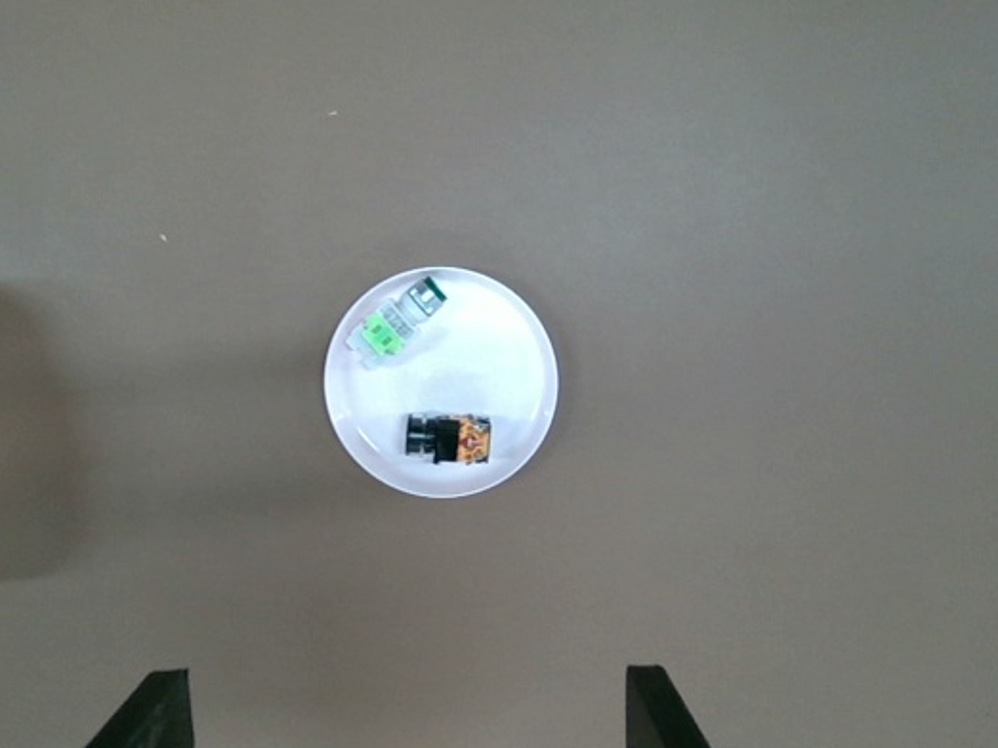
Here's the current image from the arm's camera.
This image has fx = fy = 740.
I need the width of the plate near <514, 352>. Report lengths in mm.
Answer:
189
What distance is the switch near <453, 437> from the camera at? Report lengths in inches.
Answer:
23.2
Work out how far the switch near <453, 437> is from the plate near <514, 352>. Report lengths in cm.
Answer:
8.4
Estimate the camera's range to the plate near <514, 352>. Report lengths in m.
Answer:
0.592
